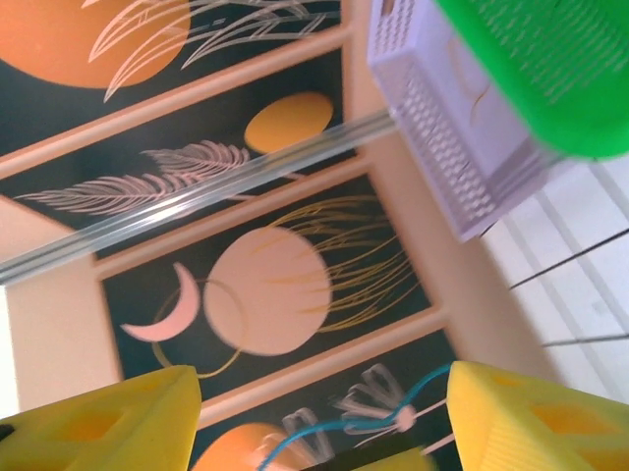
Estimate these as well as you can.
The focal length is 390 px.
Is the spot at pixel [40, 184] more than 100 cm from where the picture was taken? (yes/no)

no

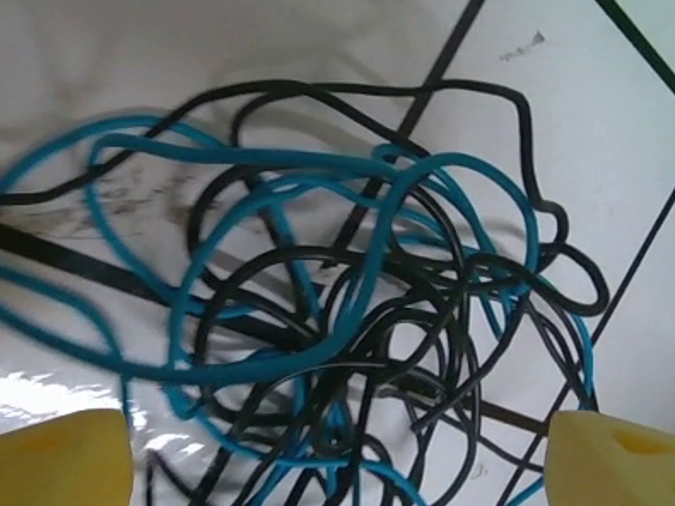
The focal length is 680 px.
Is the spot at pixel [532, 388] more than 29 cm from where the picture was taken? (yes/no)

no

